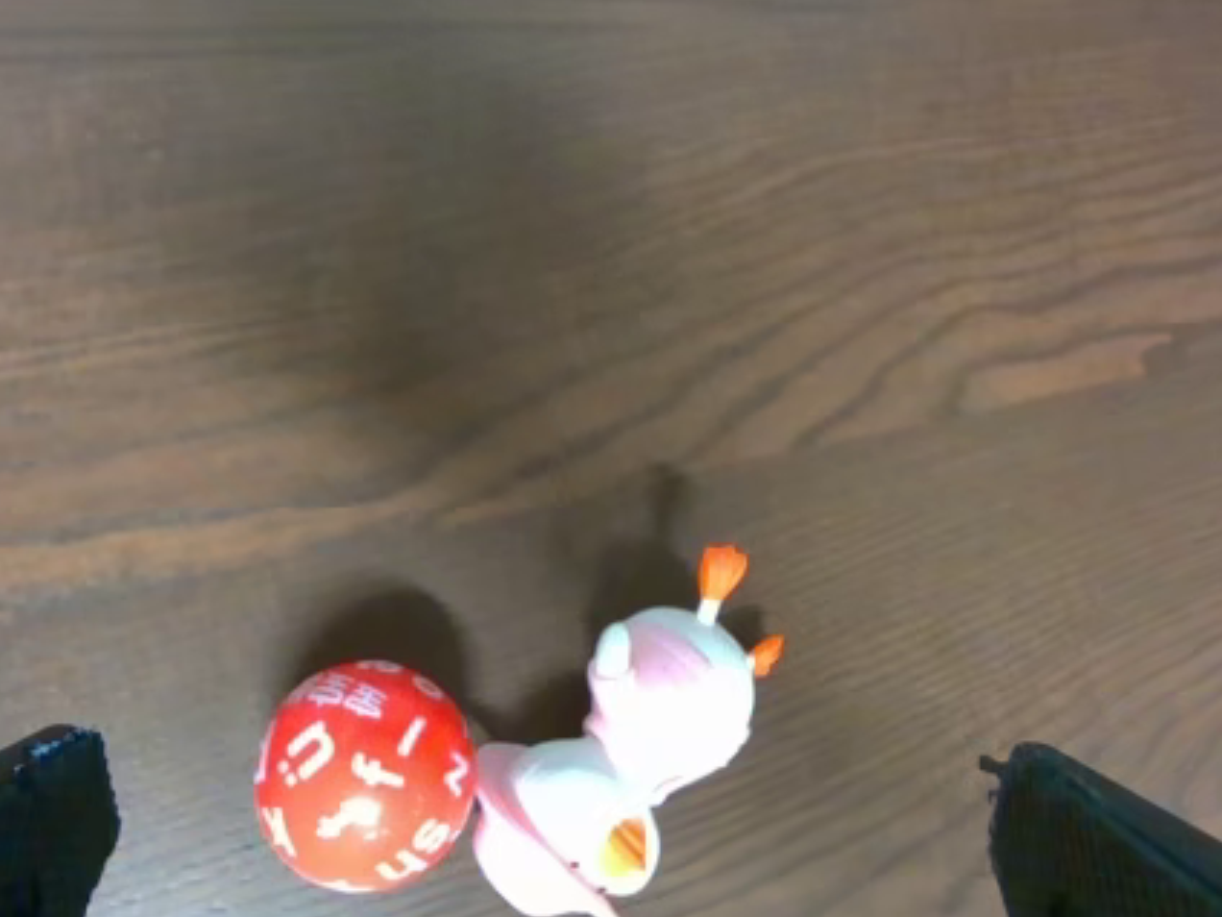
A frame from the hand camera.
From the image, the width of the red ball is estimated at 6.0cm.
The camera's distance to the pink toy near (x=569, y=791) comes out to 27.5cm.
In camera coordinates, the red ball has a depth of 24.6cm.
